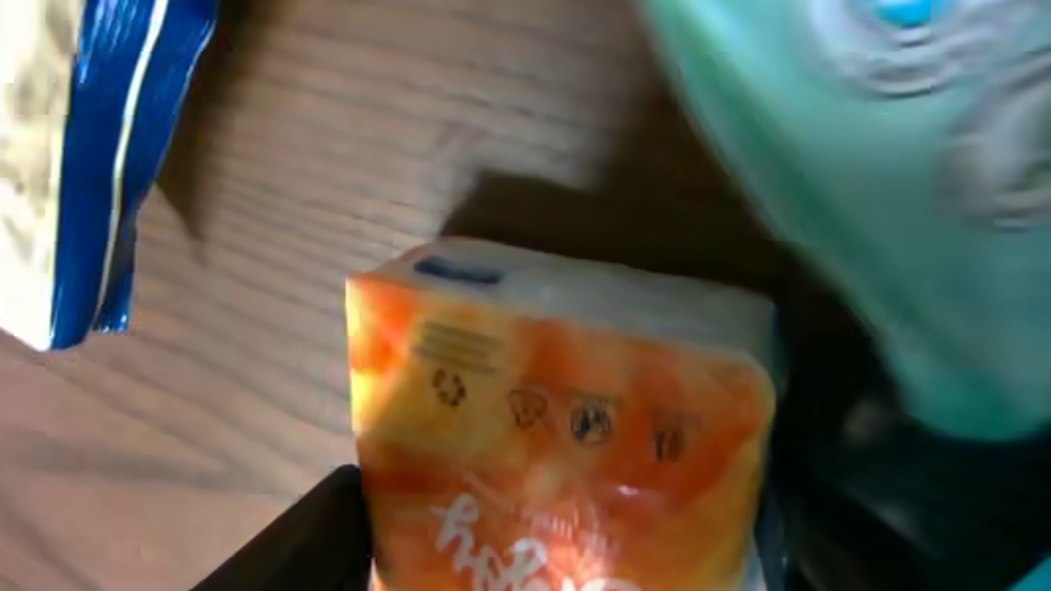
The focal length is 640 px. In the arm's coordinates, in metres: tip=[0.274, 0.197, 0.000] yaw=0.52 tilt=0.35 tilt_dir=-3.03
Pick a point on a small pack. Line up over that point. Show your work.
Small pack: pixel (562, 459)
Going straight down, the gripper lands at: (544, 513)
Error right in the image ≈ 0.007 m
Error up in the image ≈ 0.020 m
Image right, in the arm's axes = (cos(yaw), sin(yaw)) = (cos(0.52), sin(0.52)) = (0.868, 0.497)
Image up, in the arm's axes = (-sin(yaw), cos(yaw)) = (-0.497, 0.868)
Move = error right × image right + error up × image up = 0.007 × (0.868, 0.497) + 0.020 × (-0.497, 0.868) = (-0.004, 0.021) m
Target = tip + move = (0.274, 0.197) + (-0.004, 0.021) = (0.270, 0.218) m
Distance to move = √((-0.004)² + 0.021²) = 0.021 m
Lined up before moving (within 0.02 m)? 0.021 ≥ 0.02, so no
